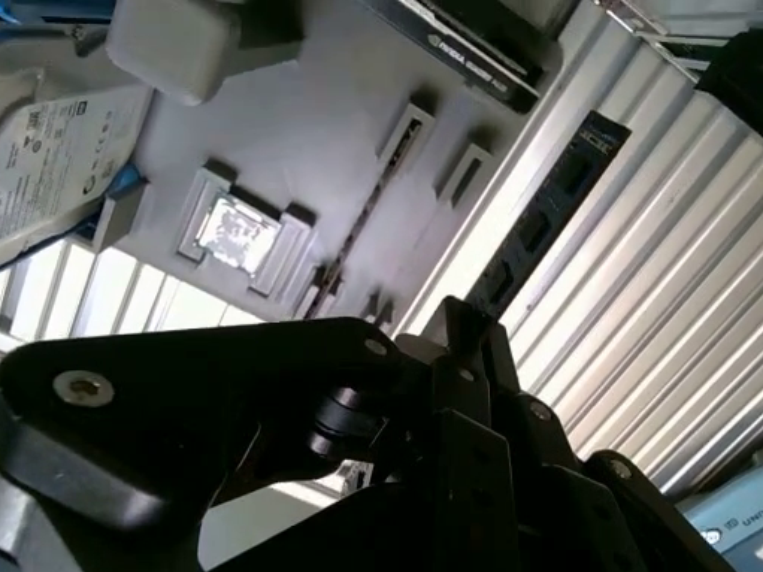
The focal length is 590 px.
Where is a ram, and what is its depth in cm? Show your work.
Position in the image: (559, 202)
Edge pixels: (483, 308), (611, 121)
Size in the image = sqrt((611 - 483)**2 + (308 - 121)**2) = 227 px
Actual size ~ 5.4 cm
Depth = focal length * actual size / size in the image = 590 * 5.4 / 227 = 14.0 cm
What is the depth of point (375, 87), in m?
0.298
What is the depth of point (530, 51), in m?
0.275
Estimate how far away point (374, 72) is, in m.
0.294
